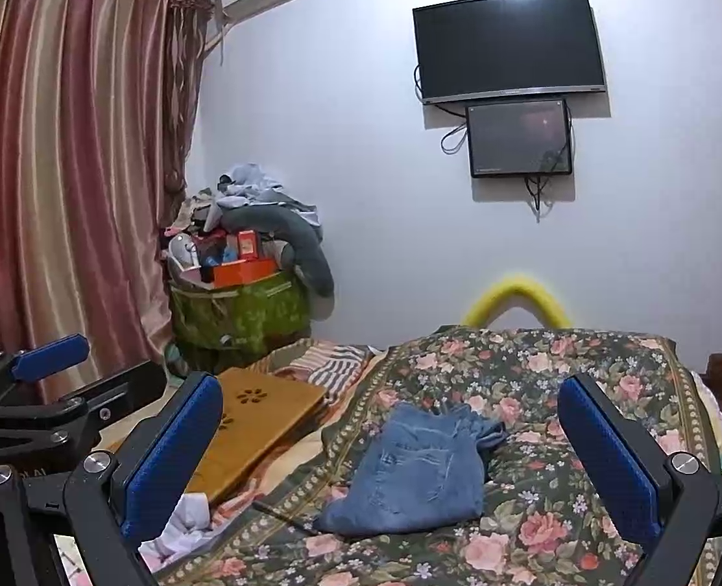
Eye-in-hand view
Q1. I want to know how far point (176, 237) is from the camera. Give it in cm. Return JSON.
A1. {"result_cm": 187.5}

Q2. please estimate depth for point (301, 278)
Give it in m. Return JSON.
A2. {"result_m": 1.894}

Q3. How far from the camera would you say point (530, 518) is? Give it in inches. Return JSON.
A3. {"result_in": 16.3}

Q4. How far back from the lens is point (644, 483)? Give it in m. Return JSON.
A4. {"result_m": 0.063}

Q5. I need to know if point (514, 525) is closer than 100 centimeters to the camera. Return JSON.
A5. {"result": true}

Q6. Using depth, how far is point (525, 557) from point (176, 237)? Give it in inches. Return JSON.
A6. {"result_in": 77.4}

